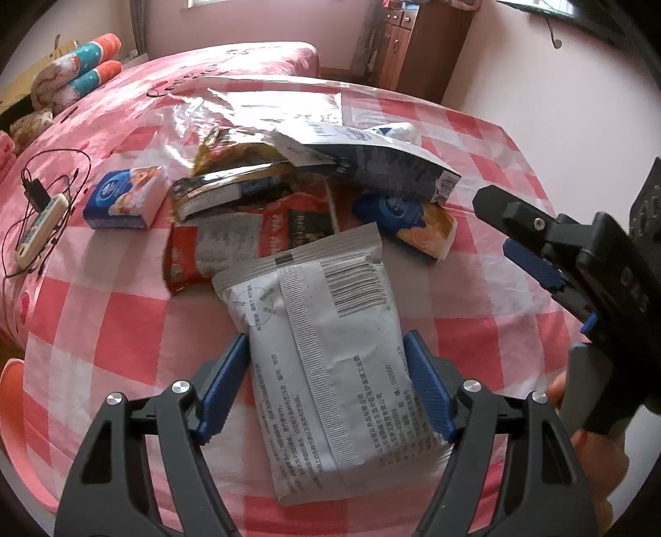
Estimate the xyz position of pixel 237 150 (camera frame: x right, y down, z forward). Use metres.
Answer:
(-0.059, -0.080, 0.148)

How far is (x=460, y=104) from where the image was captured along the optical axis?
986mm

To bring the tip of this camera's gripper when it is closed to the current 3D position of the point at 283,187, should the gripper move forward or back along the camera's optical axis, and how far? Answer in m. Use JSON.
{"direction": "forward", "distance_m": 0.025}

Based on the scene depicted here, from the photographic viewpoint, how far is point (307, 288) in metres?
0.119

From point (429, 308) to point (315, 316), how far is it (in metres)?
0.086

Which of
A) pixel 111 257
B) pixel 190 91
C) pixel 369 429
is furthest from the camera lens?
pixel 190 91

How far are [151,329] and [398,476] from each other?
17.1 cm

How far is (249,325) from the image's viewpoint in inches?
4.45

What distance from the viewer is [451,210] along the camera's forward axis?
0.208 metres

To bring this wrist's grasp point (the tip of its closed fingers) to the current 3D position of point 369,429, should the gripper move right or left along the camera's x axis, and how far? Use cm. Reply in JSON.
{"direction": "right", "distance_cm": 1.8}

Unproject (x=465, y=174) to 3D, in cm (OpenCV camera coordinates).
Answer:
(15.9, -11.0, 24.4)

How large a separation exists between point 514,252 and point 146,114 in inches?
18.66

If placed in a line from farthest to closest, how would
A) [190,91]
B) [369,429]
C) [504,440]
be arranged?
[190,91], [504,440], [369,429]

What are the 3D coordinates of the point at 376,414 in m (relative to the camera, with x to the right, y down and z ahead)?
(0.021, 0.061, 0.093)

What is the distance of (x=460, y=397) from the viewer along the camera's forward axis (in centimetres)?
6.7

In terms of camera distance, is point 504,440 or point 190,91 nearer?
point 504,440

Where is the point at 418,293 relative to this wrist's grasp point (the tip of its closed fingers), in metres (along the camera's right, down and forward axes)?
(0.062, -0.019, 0.032)

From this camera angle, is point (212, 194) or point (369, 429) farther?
point (212, 194)

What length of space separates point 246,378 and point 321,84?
38.0 centimetres

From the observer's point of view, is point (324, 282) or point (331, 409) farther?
point (324, 282)

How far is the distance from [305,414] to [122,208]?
18.3 centimetres

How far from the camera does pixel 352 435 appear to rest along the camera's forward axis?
89mm

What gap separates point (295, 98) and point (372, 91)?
0.413 ft

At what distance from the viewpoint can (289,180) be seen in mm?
156

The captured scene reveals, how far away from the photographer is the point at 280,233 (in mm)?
151

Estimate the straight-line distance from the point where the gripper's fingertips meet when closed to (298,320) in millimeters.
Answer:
26

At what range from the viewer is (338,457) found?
3.32 inches
